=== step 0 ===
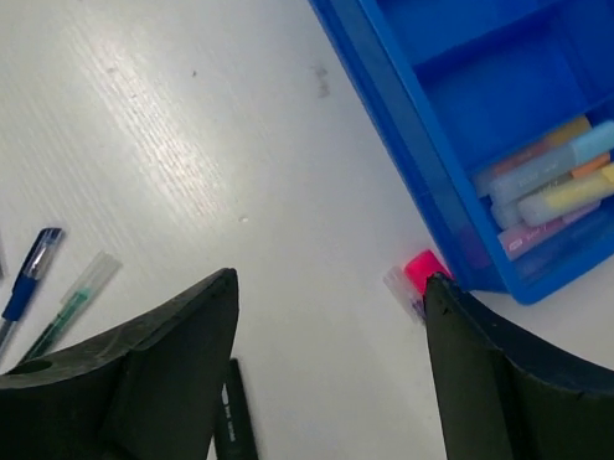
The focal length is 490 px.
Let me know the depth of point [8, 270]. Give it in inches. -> Approx. 13.3 inches
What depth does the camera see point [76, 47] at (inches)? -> Approx. 13.9 inches
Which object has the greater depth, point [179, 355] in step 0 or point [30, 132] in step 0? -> Point [30, 132] in step 0
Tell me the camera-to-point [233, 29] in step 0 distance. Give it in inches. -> Approx. 14.5 inches
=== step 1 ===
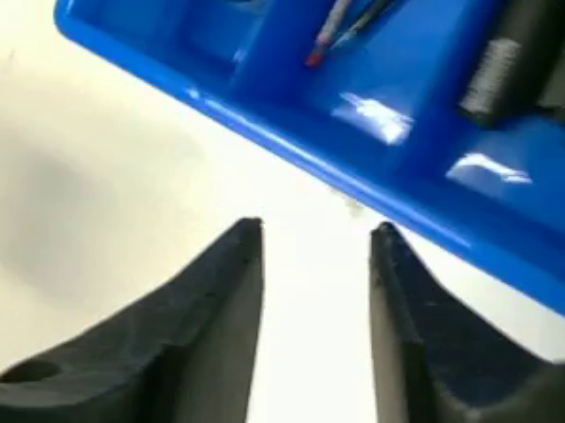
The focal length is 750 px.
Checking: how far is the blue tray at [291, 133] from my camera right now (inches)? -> Approx. 11.8 inches
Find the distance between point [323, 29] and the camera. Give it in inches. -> Approx. 14.4 inches
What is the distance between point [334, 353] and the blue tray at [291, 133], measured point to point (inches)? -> Approx. 5.2 inches
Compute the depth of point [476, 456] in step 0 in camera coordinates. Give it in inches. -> Approx. 3.4 inches
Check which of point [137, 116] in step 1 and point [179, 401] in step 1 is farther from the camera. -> Point [137, 116] in step 1
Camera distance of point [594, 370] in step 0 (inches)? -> Approx. 2.9 inches
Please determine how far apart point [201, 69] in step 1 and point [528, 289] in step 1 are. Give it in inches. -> Approx. 7.3 inches
